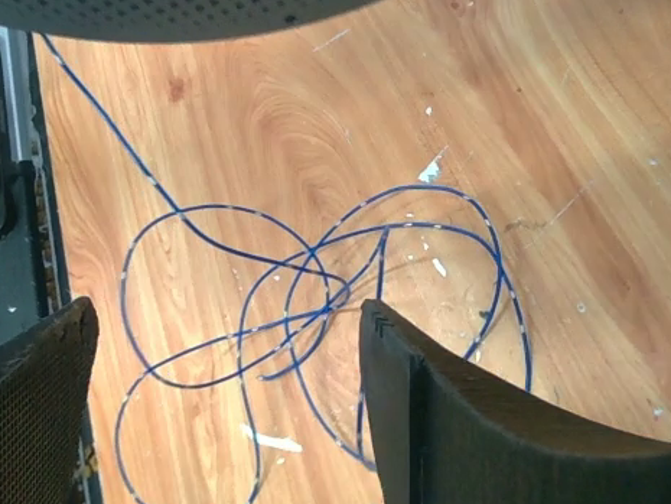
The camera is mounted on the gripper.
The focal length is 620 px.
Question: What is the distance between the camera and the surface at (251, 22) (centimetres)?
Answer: Approximately 15.7 cm.

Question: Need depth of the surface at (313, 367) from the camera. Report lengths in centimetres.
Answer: I'd say 27.7 cm.

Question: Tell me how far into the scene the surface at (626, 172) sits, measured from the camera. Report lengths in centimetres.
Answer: That's 23.6 cm.

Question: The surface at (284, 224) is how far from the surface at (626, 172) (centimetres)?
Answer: I get 14.5 cm.

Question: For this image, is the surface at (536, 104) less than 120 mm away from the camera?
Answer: no

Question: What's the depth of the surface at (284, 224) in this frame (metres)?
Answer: The surface at (284, 224) sits about 0.301 m away.

